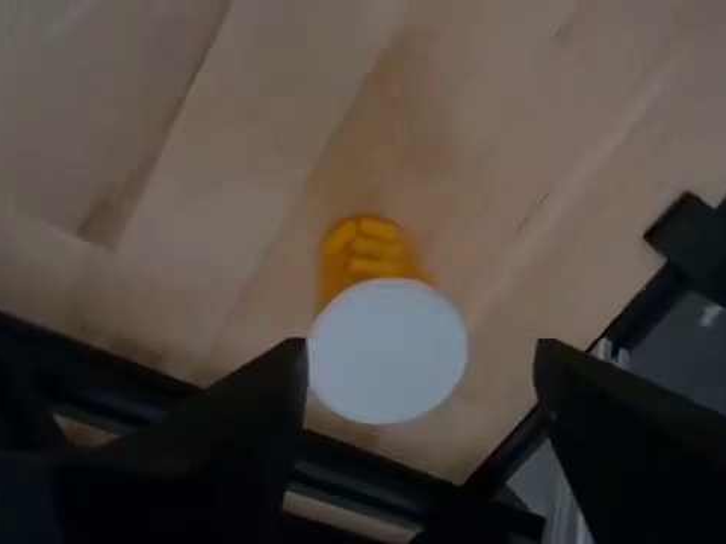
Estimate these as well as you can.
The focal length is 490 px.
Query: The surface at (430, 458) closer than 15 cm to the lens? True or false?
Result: false
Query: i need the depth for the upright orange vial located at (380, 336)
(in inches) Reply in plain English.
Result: The upright orange vial located at (380, 336) sits 5 in from the camera.
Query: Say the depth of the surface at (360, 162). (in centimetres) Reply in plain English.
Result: The surface at (360, 162) has a depth from the camera of 18 cm.
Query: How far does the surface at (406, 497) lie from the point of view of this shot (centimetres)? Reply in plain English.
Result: From where the picture was taken, the surface at (406, 497) is about 24 cm away.
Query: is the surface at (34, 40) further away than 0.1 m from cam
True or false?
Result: true
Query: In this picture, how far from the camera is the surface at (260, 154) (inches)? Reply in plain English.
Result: The estimated depth of the surface at (260, 154) from the camera is 7 in.
